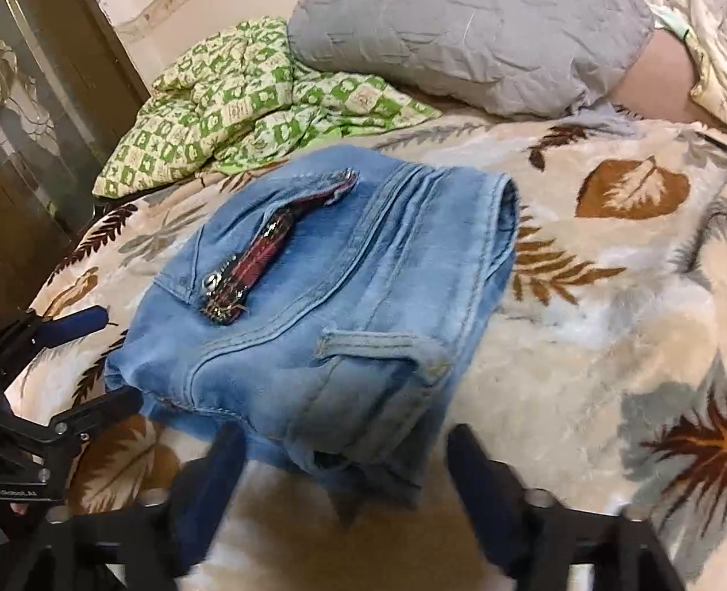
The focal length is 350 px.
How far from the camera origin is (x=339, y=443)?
0.13m

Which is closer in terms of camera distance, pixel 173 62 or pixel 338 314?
pixel 338 314

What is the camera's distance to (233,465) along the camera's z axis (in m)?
0.09

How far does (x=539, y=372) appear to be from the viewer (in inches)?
6.58

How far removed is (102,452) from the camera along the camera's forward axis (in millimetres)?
203

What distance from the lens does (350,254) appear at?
0.18 meters

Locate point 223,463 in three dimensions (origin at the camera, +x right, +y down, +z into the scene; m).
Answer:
(-0.039, 0.046, 0.085)

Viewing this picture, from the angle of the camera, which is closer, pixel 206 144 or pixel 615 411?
pixel 615 411

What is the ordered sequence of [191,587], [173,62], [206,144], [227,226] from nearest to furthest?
[191,587], [227,226], [206,144], [173,62]

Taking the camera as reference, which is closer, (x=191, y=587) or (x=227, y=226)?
(x=191, y=587)

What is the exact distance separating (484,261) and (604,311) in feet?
0.33

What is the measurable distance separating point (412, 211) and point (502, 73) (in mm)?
315

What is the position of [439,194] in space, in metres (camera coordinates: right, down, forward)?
(0.041, -0.054, 0.181)

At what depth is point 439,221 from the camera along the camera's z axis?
0.17m

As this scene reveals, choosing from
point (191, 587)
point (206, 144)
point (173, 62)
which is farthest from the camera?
point (173, 62)

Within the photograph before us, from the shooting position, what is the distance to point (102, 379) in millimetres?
258

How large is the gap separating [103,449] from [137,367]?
0.14 meters

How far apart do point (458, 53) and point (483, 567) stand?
1.619 feet

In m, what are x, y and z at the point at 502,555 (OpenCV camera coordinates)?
(0.034, 0.059, 0.061)

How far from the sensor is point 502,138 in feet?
1.18

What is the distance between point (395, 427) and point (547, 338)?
111 mm

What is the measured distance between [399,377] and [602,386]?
4.19 inches

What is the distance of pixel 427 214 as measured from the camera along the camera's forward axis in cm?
17.6
